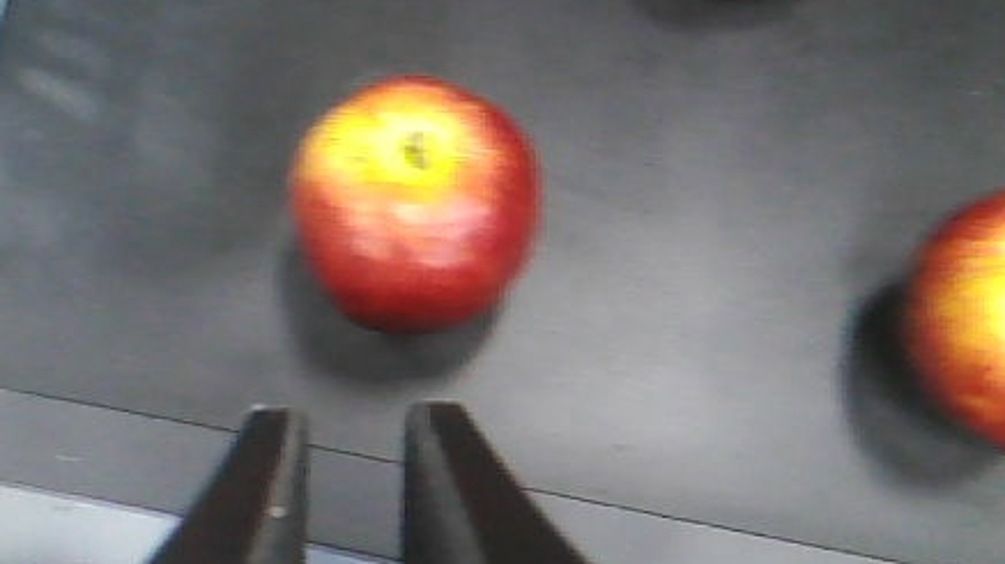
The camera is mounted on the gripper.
After releasing the dark red apple seen at (996, 293), which way in the camera image should the wrist move to get to the bright red apple seen at (412, 185), left or right? Left.
If you convert top-origin pixel y to y-up coordinates using y' = height - y, which has the larger y', the bright red apple seen at (412, 185) or the dark red apple seen at (996, 293)? The bright red apple.
If a pan meant to centre the dark red apple seen at (996, 293) went the right way but far too far, which edge of the view would the dark red apple seen at (996, 293) drift toward, right or left? Left.
If this photo were flipped upside down, would the dark red apple seen at (996, 293) appear below the bright red apple seen at (412, 185)? No.
